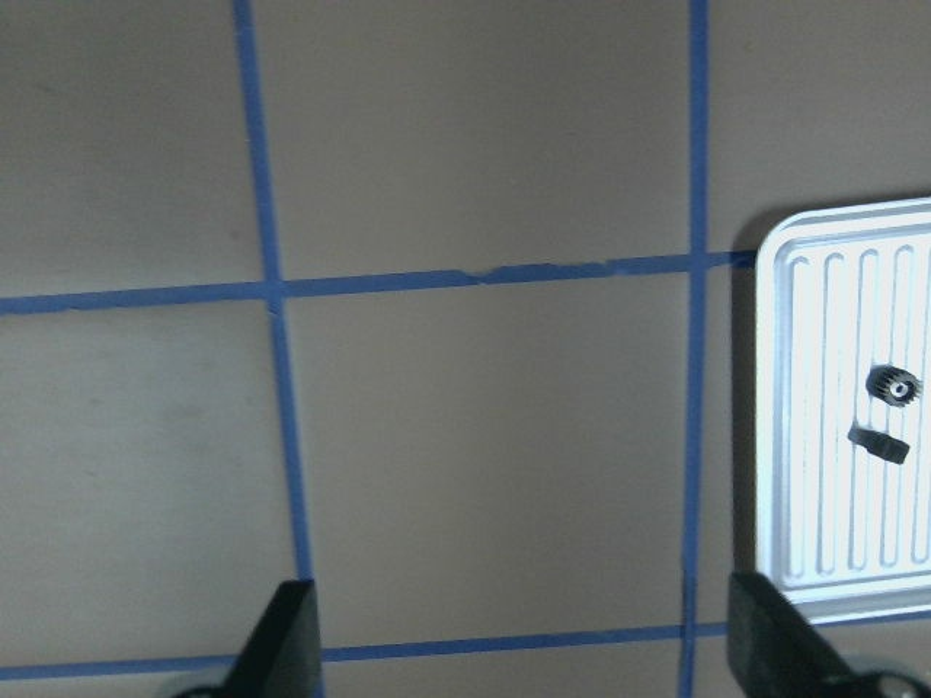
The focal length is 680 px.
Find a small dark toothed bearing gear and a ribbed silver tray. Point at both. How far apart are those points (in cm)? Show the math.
Small dark toothed bearing gear: pixel (890, 384), depth ≈ 39.3 cm
Ribbed silver tray: pixel (841, 272), depth ≈ 38.9 cm
Difference in the image plane ≈ 7.2 cm
Depth difference = 39.3 - 38.9 = 0.4 cm
Straight-line distance = sqrt(difference in the image plane^2 + depth difference^2) = sqrt(7.2^2 + 0.4^2) = 7.2 cm
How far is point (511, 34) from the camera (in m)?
0.36
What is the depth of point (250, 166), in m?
0.37
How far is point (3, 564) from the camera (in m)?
0.42
